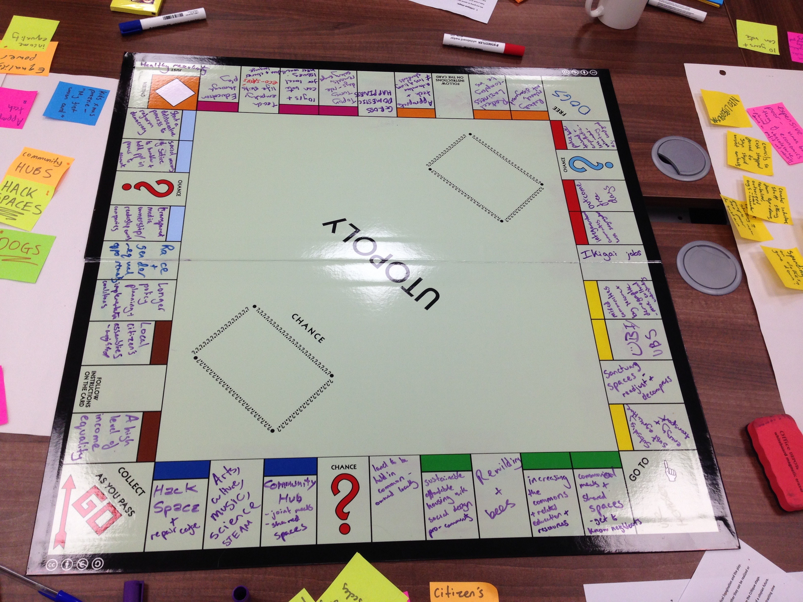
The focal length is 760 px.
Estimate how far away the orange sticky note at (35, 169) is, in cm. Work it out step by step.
Endpoints: (6, 175), (73, 158)
Actual size ≈ 10.1 cm
Apparent size = √((73 − 6)² + (175 − 158)²) = 69 px
Distance from the camera = focal length × actual size ÷ apparent size = 760 × 10.1 ÷ 69 = 111.2 cm
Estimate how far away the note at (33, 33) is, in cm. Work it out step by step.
Endpoints: (0, 47), (58, 21)
Actual size ≈ 10.6 cm
Apparent size = √((58 − 0)² + (47 − 21)²) = 64 px
Distance from the camera = focal length × actual size ÷ apparent size = 760 × 10.6 ÷ 64 = 125.9 cm
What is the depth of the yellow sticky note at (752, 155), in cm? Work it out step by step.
Endpoints: (727, 131), (773, 174)
Actual size ≈ 10.4 cm
Apparent size = √((773 − 727)² + (174 − 131)²) = 63 px
Distance from the camera = focal length × actual size ÷ apparent size = 760 × 10.4 ÷ 63 = 125.5 cm
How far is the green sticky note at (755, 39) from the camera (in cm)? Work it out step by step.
Endpoints: (736, 33), (777, 40)
Actual size ≈ 7.7 cm
Apparent size = √((777 − 736)² + (40 − 33)²) = 42 px
Distance from the camera = focal length × actual size ÷ apparent size = 760 × 7.7 ÷ 42 = 139.3 cm
